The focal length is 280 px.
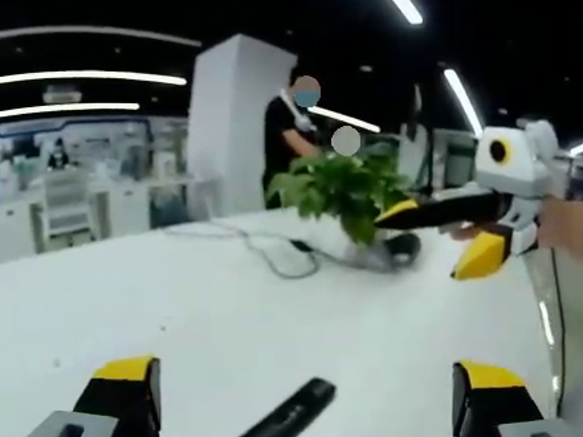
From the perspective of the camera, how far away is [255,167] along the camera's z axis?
10.630ft

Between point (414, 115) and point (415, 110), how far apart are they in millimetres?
48

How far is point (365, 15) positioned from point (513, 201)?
3499 millimetres

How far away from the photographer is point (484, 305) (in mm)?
502

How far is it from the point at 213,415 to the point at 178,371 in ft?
0.306

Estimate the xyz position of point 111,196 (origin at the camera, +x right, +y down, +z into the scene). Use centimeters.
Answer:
(-167.5, -20.6, 222.3)

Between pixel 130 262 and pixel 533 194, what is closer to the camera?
pixel 533 194

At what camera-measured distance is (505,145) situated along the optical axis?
207mm

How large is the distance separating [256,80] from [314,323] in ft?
10.548

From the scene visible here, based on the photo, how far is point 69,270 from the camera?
56.5cm

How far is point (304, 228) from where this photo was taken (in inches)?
43.40

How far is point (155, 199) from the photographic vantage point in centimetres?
319.2

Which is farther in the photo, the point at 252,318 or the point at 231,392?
the point at 252,318

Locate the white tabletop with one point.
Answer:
[70,305]

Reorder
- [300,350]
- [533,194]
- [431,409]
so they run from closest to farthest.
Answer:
1. [533,194]
2. [431,409]
3. [300,350]

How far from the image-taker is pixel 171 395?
0.911 feet

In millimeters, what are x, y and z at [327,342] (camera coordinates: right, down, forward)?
(56, 198, 416)

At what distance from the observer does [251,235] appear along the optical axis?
39.11 inches
